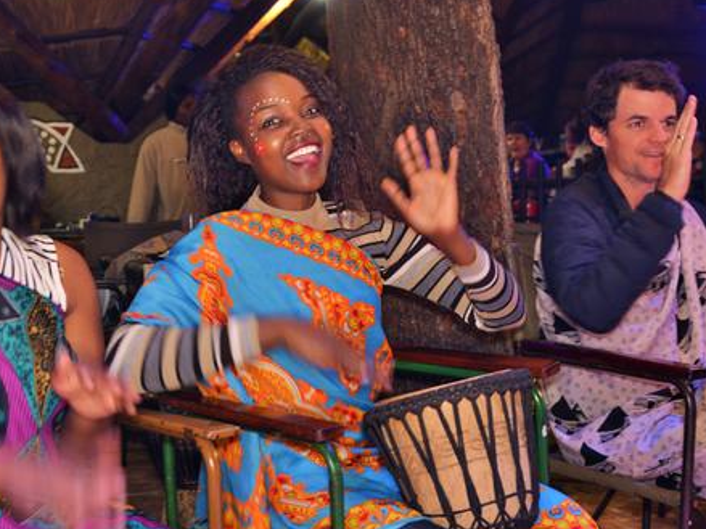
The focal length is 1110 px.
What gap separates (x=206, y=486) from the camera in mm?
2446

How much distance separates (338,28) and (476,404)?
1469mm

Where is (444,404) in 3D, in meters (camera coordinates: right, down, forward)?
(0.19, 0.28, 2.26)

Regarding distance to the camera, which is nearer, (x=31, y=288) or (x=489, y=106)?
(x=31, y=288)

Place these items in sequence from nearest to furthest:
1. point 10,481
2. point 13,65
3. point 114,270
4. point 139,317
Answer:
point 10,481, point 139,317, point 114,270, point 13,65

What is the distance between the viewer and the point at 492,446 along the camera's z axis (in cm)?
230

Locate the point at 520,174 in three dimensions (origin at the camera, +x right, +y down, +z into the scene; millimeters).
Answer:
(1372, -739, 9207)

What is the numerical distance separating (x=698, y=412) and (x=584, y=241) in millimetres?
565

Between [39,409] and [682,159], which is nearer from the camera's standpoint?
[39,409]

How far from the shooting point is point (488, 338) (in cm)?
316

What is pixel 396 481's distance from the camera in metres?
2.39

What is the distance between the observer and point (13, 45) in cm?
1162

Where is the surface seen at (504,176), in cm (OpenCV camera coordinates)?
(43, -25, 317)

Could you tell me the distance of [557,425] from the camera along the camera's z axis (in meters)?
3.24

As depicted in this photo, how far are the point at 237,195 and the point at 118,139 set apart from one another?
12479 mm

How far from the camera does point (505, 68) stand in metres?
16.1

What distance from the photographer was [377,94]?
3215mm

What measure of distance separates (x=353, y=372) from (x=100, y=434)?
0.56m

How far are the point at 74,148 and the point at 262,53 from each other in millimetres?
12655

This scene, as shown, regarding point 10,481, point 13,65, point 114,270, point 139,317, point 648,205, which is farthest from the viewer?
point 13,65

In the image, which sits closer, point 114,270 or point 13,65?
point 114,270

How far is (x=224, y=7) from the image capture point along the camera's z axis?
1050cm

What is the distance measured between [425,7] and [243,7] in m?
7.67
